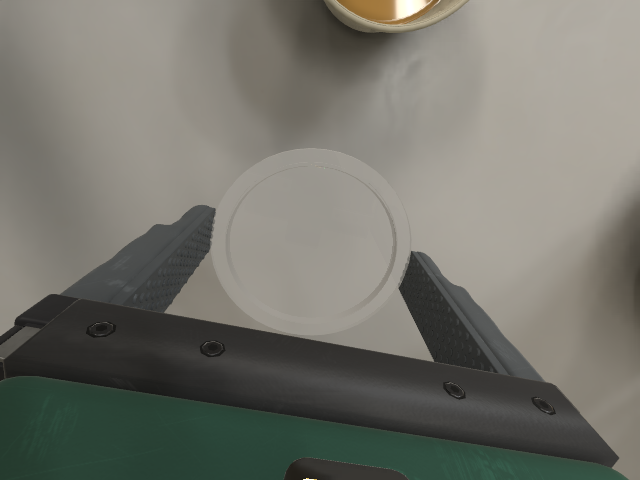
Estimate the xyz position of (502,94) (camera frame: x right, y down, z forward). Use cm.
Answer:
(13.7, -10.9, 25.2)

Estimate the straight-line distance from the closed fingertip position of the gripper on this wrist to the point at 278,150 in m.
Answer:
0.11

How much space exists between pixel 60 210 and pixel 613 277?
49.1 centimetres

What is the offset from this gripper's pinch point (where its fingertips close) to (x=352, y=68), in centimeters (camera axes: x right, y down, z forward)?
(2.8, -12.9, 5.8)

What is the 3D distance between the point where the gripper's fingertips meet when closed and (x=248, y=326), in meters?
0.17

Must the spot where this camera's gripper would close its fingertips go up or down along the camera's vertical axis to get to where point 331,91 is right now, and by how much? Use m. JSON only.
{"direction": "up", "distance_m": 0.115}

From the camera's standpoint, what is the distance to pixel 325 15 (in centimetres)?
23.1

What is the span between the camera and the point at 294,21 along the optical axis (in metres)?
0.23

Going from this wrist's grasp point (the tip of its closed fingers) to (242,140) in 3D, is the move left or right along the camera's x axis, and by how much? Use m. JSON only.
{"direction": "left", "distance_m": 0.055}

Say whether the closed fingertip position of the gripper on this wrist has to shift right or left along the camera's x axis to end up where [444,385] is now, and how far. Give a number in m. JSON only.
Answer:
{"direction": "right", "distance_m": 0.031}

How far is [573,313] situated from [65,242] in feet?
1.54

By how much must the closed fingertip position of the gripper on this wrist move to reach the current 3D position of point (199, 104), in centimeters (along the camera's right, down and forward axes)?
(-8.5, -10.6, 6.4)

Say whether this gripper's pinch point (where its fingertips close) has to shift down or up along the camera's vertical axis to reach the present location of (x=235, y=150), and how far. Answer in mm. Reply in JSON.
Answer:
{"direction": "up", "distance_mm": 75}

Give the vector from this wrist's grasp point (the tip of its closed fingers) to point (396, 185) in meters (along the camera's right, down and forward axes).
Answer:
(0.067, -0.050, 0.090)

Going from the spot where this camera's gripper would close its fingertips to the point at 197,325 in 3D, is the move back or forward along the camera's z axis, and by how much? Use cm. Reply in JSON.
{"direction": "back", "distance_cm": 11.5}

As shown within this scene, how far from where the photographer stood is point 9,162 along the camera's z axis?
0.26m

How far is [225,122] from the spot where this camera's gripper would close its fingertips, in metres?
0.14

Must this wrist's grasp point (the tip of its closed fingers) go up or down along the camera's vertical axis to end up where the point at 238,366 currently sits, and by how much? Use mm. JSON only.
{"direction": "down", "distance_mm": 18}

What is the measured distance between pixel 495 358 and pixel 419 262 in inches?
2.80

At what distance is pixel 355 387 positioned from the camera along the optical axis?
0.07m
